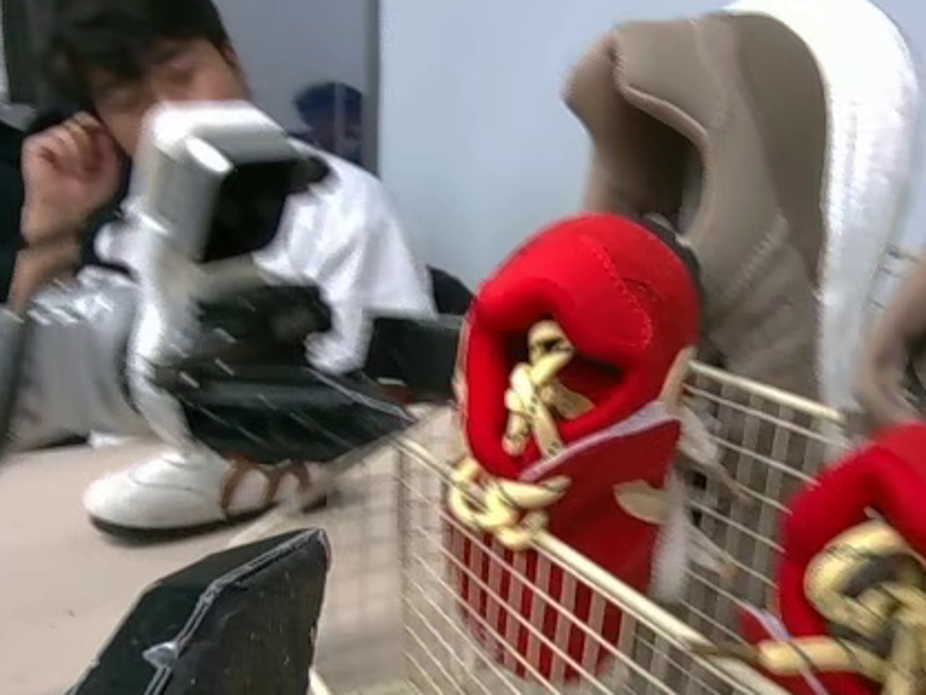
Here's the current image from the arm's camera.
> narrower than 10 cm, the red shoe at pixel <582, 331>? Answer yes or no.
Yes
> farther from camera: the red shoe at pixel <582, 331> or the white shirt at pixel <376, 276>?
The white shirt
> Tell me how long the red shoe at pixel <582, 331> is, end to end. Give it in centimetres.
13.8 cm
